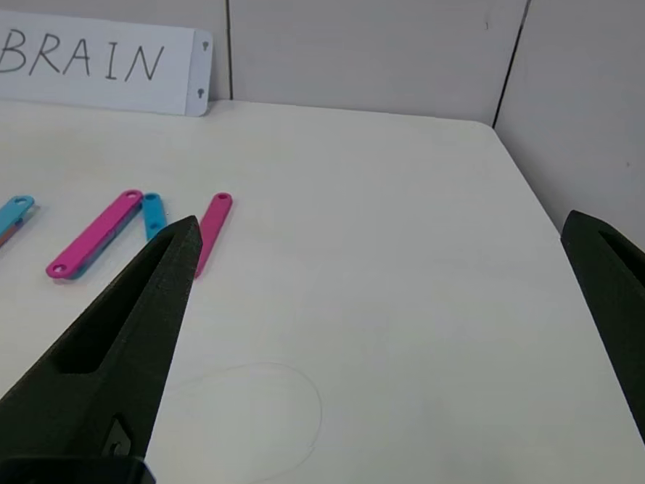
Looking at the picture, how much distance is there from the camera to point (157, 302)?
98mm

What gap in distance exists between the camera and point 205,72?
645 millimetres

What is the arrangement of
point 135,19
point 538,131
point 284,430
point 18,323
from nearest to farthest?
1. point 284,430
2. point 18,323
3. point 538,131
4. point 135,19

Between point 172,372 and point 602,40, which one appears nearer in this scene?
point 172,372

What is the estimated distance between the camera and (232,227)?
0.441 metres

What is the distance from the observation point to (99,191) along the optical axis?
48.1cm

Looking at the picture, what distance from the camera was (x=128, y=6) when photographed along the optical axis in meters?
0.639

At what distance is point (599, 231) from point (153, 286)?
10.0 cm

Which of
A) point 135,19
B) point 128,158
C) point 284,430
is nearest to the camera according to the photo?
point 284,430

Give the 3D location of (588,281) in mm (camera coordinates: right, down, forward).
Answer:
(63, 9, 108)

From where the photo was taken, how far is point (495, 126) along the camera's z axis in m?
0.710

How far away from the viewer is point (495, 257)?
0.426m

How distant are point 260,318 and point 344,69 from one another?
1.471 feet

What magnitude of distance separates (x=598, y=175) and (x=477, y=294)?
19.8 centimetres

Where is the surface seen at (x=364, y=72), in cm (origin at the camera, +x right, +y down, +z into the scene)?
(6.1, -24.1, 67.3)

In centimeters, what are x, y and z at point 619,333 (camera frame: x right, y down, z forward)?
(6.2, 1.9, 9.5)

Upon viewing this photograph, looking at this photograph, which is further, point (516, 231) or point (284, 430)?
point (516, 231)

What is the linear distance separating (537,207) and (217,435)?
1.341 feet

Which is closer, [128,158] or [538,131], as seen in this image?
[128,158]

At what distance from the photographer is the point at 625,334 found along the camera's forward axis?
0.093 m

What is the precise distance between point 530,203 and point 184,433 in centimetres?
42.2

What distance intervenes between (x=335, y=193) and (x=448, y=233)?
0.416 feet

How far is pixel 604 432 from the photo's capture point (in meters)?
0.280
